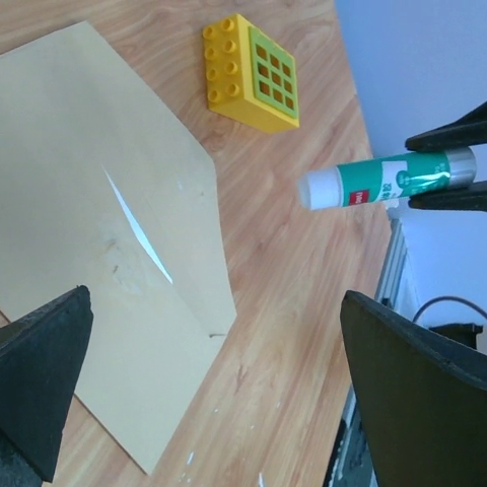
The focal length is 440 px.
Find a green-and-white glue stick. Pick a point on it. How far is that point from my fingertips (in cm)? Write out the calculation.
Where the fingertips would meet: at (215, 299), depth ≈ 14.9 cm
Green-and-white glue stick: at (413, 172), depth ≈ 18.9 cm
Forward = object depth − fingertip depth = 18.9 − 14.9 = 4.0 cm
Right of the fingertips ≈ 8.5 cm
Down from the fingertips ≈ -5.0 cm
Total distance = √(forward² + right² + down²) = √(4.0² + 8.5² + (-5.0)²) = 10.6 cm
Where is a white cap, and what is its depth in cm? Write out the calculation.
Location: (321, 185)
Edges: (298, 193), (341, 185)
Size in the image = √((341 − 298)² + (193 − 185)²) = 44 px
Real size ≈ 1.9 cm
Distance from the camera = focal length × real size ÷ size in the image = 440 × 1.9 ÷ 44 = 19.0 cm
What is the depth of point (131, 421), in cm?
24.2
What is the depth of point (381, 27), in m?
0.673
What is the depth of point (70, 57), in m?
0.220
